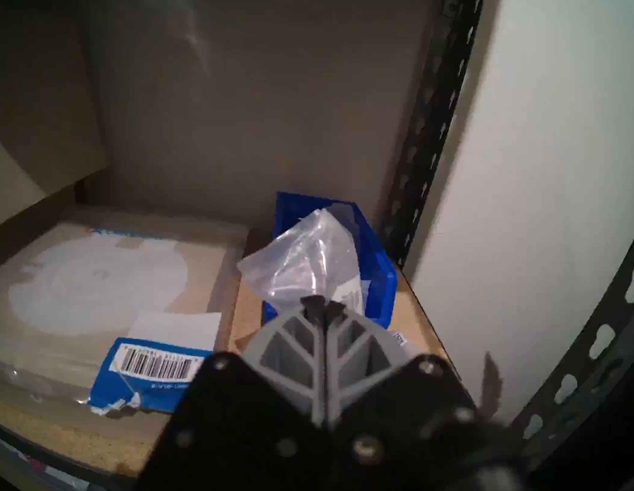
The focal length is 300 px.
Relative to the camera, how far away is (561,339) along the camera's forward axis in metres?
0.60

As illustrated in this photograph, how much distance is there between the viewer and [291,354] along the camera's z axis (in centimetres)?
9.4

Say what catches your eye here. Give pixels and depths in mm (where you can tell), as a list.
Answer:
- clear plastic bag (304, 258)
- blue-and-white packet (150, 372): 142 mm

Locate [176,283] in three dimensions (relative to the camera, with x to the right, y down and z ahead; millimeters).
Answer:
(-108, 30, 224)

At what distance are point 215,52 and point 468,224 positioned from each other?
42.7 centimetres

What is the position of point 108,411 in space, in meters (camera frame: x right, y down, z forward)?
(-0.097, 0.078, 0.122)

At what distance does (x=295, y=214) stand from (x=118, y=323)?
0.24 m

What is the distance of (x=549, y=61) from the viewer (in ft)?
1.08

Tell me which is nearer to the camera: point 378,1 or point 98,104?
point 378,1

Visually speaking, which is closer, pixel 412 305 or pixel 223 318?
pixel 223 318

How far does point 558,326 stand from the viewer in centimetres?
57.4

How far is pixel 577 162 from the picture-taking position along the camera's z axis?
40.3cm

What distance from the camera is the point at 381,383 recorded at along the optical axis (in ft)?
0.24

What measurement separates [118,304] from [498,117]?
1.565 feet

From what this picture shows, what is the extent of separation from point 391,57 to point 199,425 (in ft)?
1.29

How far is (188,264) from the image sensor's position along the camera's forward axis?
0.819 feet

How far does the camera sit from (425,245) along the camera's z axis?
458 mm

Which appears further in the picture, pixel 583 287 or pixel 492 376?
pixel 492 376
